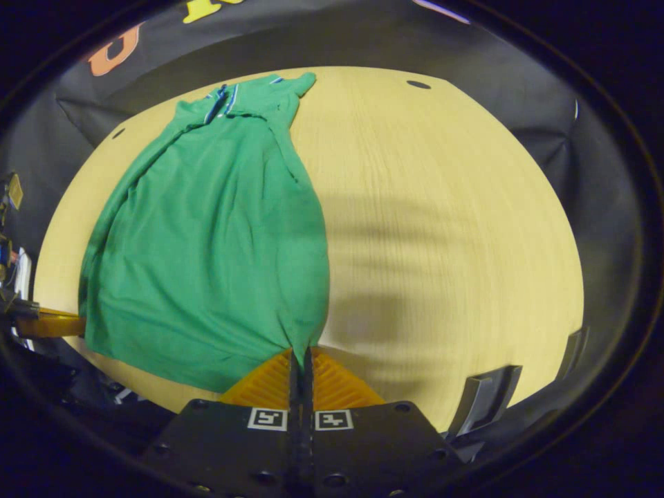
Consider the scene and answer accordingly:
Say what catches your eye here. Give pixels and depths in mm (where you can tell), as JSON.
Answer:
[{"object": "round-looking table", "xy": [448, 228], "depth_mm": 182}, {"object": "dark bracket", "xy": [486, 398]}]

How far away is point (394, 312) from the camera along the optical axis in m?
0.15

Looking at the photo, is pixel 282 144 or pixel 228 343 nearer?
pixel 228 343

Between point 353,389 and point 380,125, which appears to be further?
point 380,125

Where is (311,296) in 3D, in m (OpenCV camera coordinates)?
(-0.014, 0.039, 0.156)

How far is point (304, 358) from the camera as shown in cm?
12.3

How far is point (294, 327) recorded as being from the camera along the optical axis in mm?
145

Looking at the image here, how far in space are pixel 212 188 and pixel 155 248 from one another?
0.09m

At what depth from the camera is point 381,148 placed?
0.23m

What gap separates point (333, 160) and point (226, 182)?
0.11 meters

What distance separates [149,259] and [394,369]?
242 mm

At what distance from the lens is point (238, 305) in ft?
0.50

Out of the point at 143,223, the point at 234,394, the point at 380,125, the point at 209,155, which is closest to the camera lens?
the point at 234,394

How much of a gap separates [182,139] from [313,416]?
394 mm

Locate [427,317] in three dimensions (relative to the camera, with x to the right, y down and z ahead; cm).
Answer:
(7.3, 5.8, 15.0)

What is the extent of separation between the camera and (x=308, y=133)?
241 mm

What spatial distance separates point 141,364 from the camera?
122 millimetres

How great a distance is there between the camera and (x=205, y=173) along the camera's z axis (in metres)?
0.20
